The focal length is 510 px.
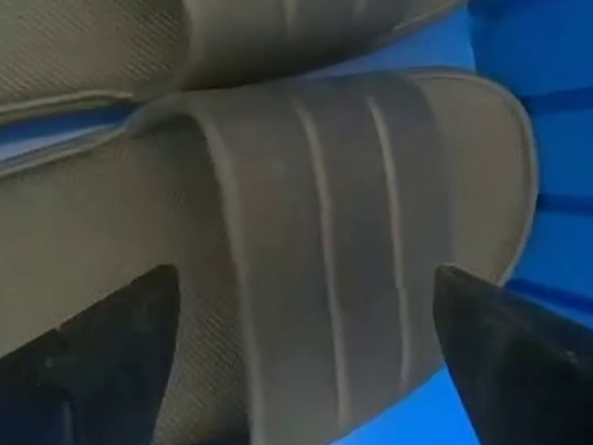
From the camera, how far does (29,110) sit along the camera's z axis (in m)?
0.12

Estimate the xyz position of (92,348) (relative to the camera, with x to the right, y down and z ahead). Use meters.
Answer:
(-0.029, 0.018, 0.069)

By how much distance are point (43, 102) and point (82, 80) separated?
0.038 ft

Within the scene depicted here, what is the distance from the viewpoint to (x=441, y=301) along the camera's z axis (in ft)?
0.35

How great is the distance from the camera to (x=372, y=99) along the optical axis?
13.0cm

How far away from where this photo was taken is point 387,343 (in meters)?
0.14

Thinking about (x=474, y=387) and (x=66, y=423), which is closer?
(x=66, y=423)

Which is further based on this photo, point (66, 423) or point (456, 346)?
point (456, 346)

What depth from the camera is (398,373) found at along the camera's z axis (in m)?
0.14

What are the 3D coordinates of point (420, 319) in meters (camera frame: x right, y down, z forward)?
(0.033, 0.026, 0.142)

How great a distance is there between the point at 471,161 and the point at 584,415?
101 millimetres

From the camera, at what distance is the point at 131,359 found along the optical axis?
81mm

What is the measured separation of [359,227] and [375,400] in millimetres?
48

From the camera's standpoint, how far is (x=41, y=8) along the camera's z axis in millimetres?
120

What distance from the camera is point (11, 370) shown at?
0.202 ft

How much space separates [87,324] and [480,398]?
6.7 cm

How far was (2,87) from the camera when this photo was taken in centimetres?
11.8

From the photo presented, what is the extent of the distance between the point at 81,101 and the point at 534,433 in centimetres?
12.1

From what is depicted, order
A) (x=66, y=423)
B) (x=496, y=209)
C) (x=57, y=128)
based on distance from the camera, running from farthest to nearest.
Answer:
(x=496, y=209)
(x=57, y=128)
(x=66, y=423)

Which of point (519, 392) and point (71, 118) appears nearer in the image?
point (519, 392)

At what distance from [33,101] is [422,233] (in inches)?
4.17

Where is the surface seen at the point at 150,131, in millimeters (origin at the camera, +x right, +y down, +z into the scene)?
(-35, -22, 119)

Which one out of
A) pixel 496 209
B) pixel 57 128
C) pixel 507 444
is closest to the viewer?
pixel 507 444
